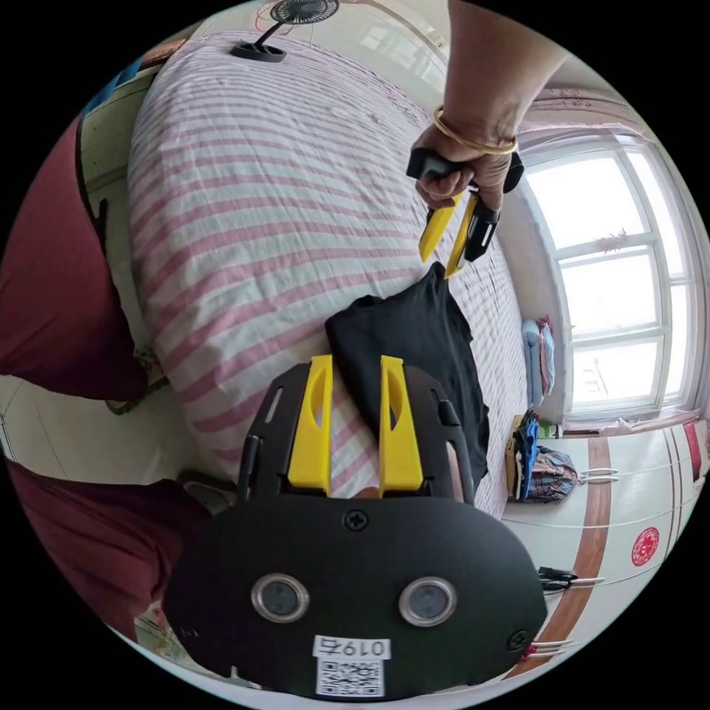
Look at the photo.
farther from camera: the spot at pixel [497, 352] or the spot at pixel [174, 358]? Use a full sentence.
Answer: Between the spot at pixel [497, 352] and the spot at pixel [174, 358], the more distant from the lens is the spot at pixel [497, 352].
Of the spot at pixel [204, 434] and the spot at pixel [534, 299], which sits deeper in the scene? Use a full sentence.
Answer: In terms of distance to the camera, between the spot at pixel [204, 434] and the spot at pixel [534, 299] the larger belongs to the spot at pixel [534, 299].
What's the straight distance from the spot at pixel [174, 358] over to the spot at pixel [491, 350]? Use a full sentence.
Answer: The Euclidean distance from the spot at pixel [174, 358] to the spot at pixel [491, 350] measures 835 millimetres.
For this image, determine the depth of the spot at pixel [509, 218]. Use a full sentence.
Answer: The distance from the camera to the spot at pixel [509, 218] is 1302 millimetres.
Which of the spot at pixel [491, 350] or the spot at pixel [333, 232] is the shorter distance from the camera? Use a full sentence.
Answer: Weighing the spot at pixel [491, 350] against the spot at pixel [333, 232] for camera distance, the nearer is the spot at pixel [333, 232].
